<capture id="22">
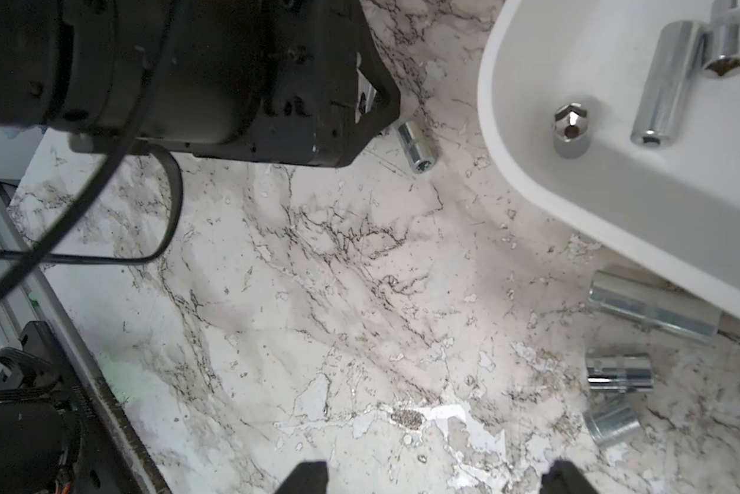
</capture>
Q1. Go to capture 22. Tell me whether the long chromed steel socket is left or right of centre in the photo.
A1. right

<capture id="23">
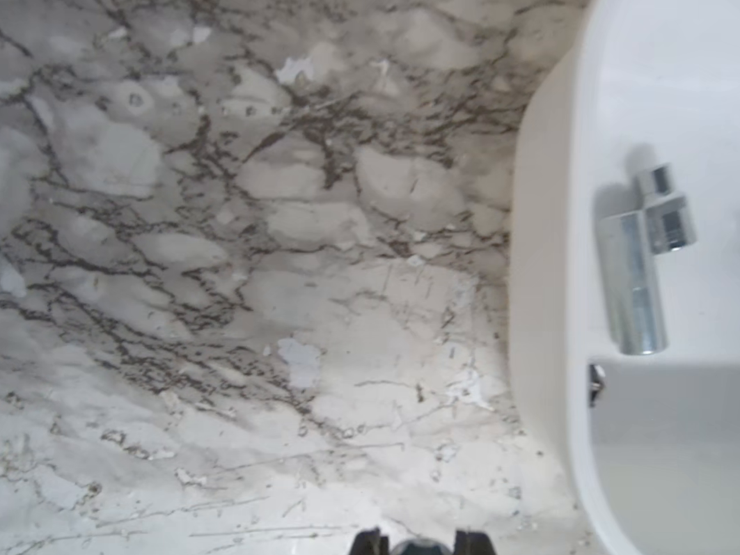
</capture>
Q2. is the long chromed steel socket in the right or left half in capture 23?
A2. right

